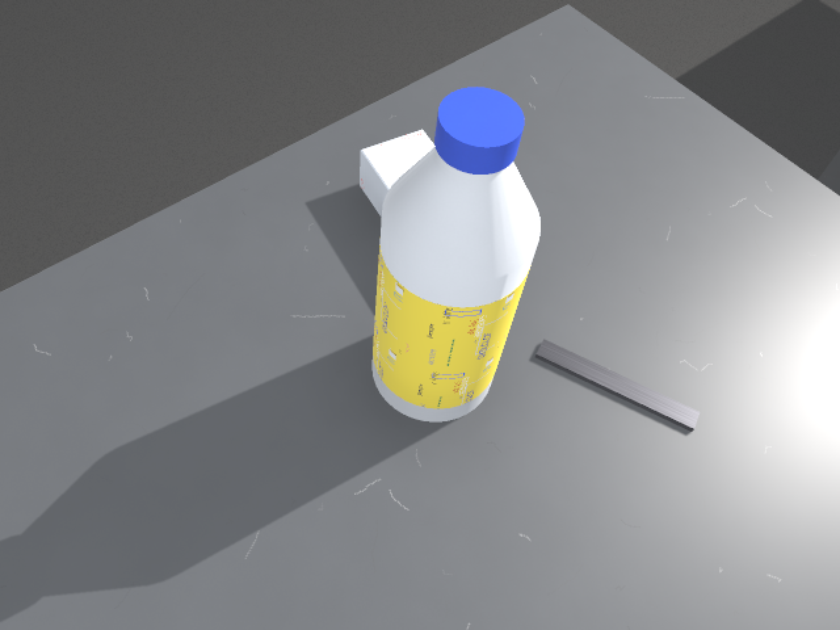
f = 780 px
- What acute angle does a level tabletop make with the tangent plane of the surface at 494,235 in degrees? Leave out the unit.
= 61
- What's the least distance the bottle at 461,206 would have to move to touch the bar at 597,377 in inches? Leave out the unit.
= 1.0
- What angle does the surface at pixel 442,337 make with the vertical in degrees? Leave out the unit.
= 0
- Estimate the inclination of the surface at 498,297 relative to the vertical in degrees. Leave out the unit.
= 0
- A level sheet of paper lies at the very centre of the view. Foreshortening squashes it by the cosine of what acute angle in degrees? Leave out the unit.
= 34
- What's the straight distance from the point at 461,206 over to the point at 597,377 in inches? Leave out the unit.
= 6.7
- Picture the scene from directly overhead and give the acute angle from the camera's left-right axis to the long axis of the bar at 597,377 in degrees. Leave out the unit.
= 27
